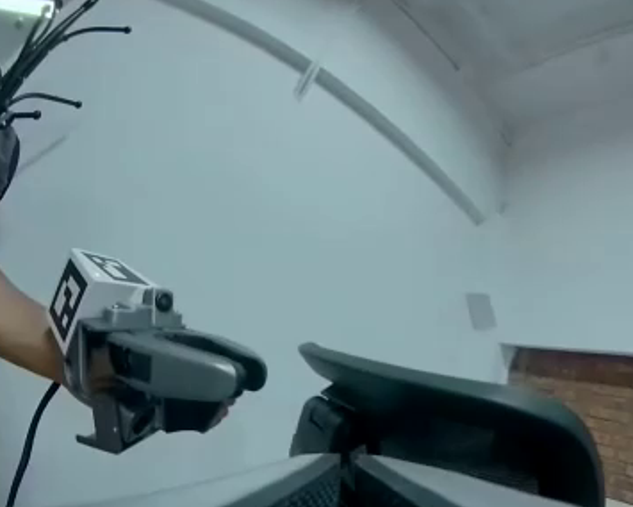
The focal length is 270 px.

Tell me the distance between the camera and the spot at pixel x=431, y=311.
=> 130 centimetres from the camera.
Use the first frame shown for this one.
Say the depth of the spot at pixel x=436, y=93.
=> Its depth is about 156 centimetres.
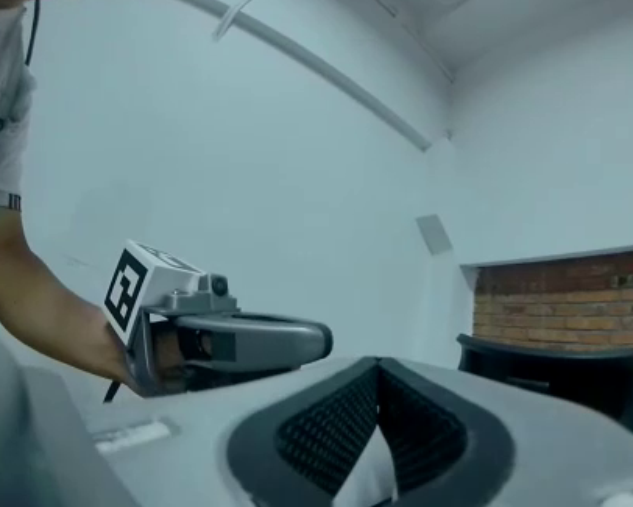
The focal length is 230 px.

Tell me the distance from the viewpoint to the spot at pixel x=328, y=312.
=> It's 97 centimetres away.
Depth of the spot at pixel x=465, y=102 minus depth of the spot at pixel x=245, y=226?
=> By about 47 centimetres.
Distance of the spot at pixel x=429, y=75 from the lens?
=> About 141 centimetres.
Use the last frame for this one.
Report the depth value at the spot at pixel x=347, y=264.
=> The camera is 103 centimetres from the spot at pixel x=347, y=264.
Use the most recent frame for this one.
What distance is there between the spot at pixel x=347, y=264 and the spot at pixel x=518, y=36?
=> It comes to 220 centimetres.
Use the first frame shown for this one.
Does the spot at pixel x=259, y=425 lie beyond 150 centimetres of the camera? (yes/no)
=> No.
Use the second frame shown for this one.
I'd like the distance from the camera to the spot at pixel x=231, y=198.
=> 84 centimetres or so.
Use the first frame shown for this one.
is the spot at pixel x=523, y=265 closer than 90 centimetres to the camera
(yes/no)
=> No.
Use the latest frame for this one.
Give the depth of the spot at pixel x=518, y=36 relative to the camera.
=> Close to 95 centimetres.
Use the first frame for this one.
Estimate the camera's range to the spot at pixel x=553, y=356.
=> About 112 centimetres from the camera.
